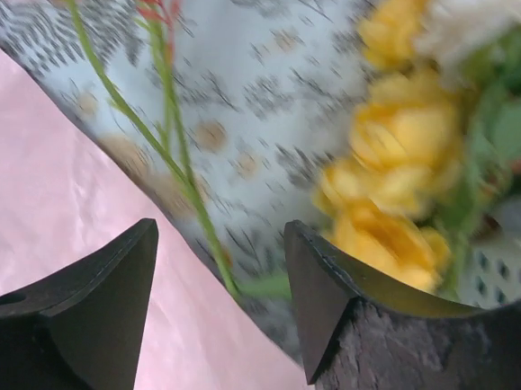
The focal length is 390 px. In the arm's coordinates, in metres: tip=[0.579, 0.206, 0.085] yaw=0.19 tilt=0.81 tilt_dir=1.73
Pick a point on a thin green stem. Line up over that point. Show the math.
Thin green stem: pixel (198, 201)
Spot straight below the gripper: (217, 200)
Offset right in the picture ~ -0.011 m
Offset up in the picture ~ -0.001 m
Picture right, in the arm's axes = (cos(yaw), sin(yaw)) = (cos(0.19), sin(0.19)) = (0.982, 0.189)
Picture up, in the arm's axes = (-sin(yaw), cos(yaw)) = (-0.189, 0.982)
Move = offset right * picture right + offset up * picture up = -0.011 * (0.982, 0.189) + (-0.001) * (-0.189, 0.982) = (-0.011, -0.003) m
New position = tip + move = (0.579, 0.206) + (-0.011, -0.003) = (0.568, 0.203) m
Length of the move = sqrt((-0.011)**2 + (-0.003)**2) = 0.011 m
Already lined up (within 0.02 m)? 0.011 < 0.02, so yes
